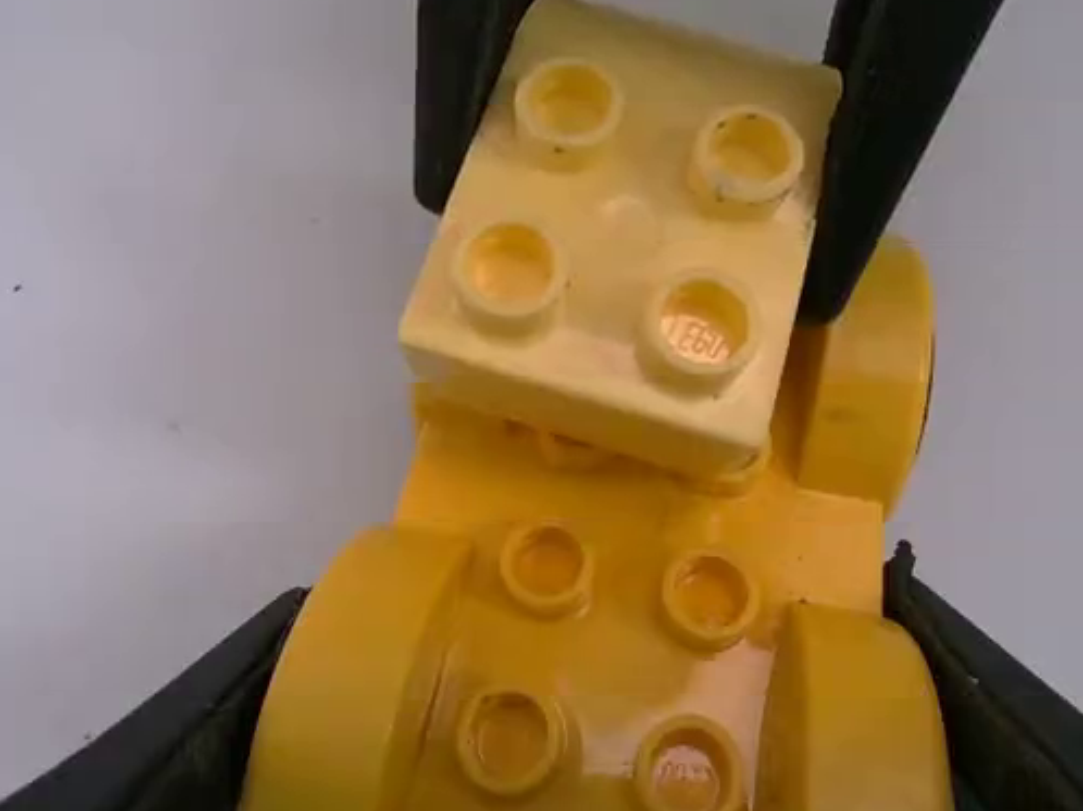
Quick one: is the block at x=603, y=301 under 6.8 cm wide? yes
